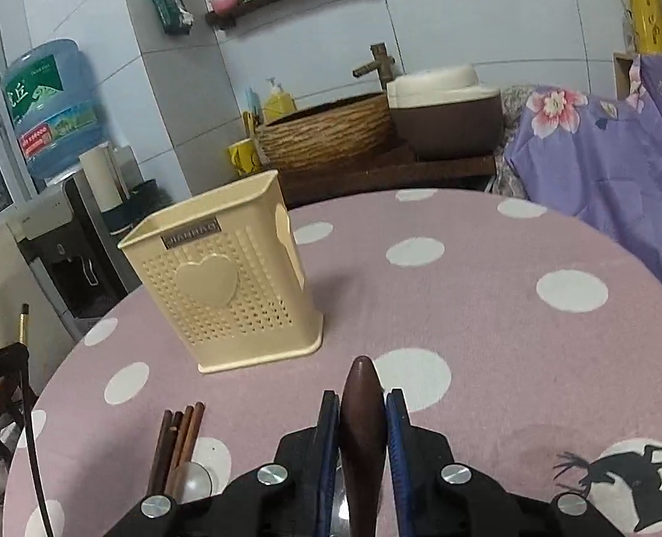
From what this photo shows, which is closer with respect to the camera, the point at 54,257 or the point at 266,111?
the point at 54,257

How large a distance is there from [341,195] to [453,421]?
2.213 ft

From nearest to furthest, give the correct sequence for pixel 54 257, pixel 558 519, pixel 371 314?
pixel 558 519
pixel 371 314
pixel 54 257

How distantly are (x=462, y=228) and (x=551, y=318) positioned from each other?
20.4 centimetres

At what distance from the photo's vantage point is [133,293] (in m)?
0.616

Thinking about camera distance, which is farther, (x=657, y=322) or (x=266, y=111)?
(x=266, y=111)

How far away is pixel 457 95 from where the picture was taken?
2.115 feet

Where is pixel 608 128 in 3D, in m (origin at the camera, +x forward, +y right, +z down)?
(0.575, 0.540, -0.298)

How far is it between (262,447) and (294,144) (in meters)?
0.728

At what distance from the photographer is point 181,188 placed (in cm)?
103.6

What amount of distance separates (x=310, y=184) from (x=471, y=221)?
0.460 m

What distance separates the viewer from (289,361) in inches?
13.50

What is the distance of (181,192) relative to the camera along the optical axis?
1.044 m

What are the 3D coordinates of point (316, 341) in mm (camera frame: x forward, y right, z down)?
(349, -14, 67)

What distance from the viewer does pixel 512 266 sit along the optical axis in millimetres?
366

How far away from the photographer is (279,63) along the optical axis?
115.4cm

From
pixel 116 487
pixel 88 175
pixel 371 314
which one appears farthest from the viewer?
pixel 88 175

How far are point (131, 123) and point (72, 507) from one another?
40.13 inches

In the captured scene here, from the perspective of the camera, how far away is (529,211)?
0.458m

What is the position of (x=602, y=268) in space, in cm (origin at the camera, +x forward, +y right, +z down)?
(31.6, 27.2, -0.6)

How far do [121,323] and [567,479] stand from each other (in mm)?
594

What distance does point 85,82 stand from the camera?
2.808 feet

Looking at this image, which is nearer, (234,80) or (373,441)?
(373,441)
